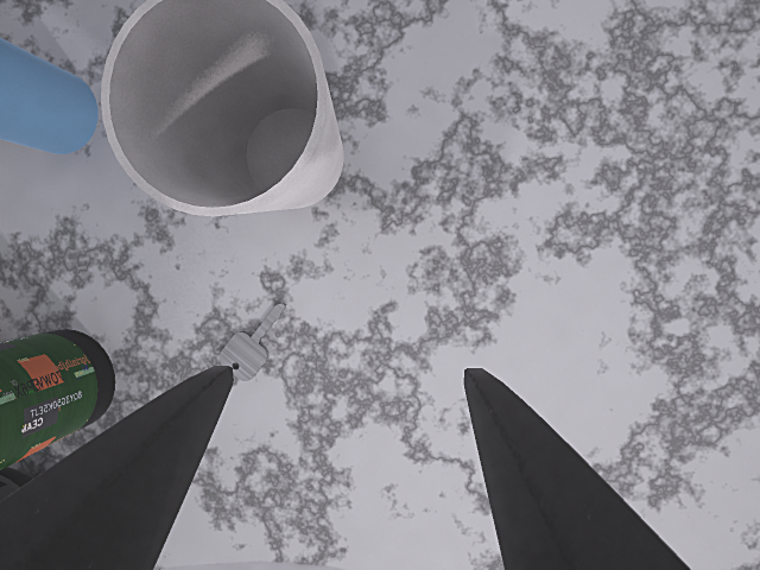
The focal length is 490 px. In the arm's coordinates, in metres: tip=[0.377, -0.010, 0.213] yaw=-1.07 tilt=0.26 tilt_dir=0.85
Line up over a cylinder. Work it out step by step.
Cylinder: pixel (43, 103)
Spot straight below the gripper: (384, 320)
Error right in the image ≈ -0.159 m
Error up in the image ≈ 0.105 m
Image right, in the arm's axes = (cos(yaw), sin(yaw)) = (cos(-1.07), sin(-1.07)) = (0.480, -0.877)
Image up, in the arm's axes = (-sin(yaw), cos(yaw)) = (0.877, 0.480)
Move = error right × image right + error up × image up = -0.159 × (0.480, -0.877) + 0.105 × (0.877, 0.480) = (0.016, 0.190) m
Goal = tip + move = (0.377, -0.010) + (0.016, 0.190) = (0.393, 0.180) m
Length of the move = √(0.016² + 0.190²) = 0.191 m
Lined up already (within 0.02 m)? 0.191 ≥ 0.02, so no
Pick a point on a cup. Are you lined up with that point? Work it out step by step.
Cup: pixel (221, 107)
Spot straight below the gripper: (384, 320)
Error right in the image ≈ -0.072 m
Error up in the image ≈ 0.102 m
Image right, in the arm's axes = (cos(yaw), sin(yaw)) = (cos(-1.07), sin(-1.07)) = (0.480, -0.877)
Image up, in the arm's axes = (-sin(yaw), cos(yaw)) = (0.877, 0.480)
Move = error right × image right + error up × image up = -0.072 × (0.480, -0.877) + 0.102 × (0.877, 0.480) = (0.055, 0.112) m
Goal = tip + move = (0.377, -0.010) + (0.055, 0.112) = (0.432, 0.102) m
Length of the move = √(0.055² + 0.112²) = 0.125 m
Lined up (within 0.02 m)? 0.125 ≥ 0.02, so no
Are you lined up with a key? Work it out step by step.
Key: pixel (249, 348)
Spot straight below the gripper: (384, 320)
Error right in the image ≈ -0.073 m
Error up in the image ≈ -0.016 m
Image right, in the arm's axes = (cos(yaw), sin(yaw)) = (cos(-1.07), sin(-1.07)) = (0.480, -0.877)
Image up, in the arm's axes = (-sin(yaw), cos(yaw)) = (0.877, 0.480)
Move = error right × image right + error up × image up = -0.073 × (0.480, -0.877) + (-0.016) × (0.877, 0.480) = (-0.049, 0.056) m
Goal = tip + move = (0.377, -0.010) + (-0.049, 0.056) = (0.328, 0.046) m
Length of the move = √((-0.049)² + 0.056²) = 0.074 m
Lined up (within 0.02 m)? 0.074 ≥ 0.02, so no
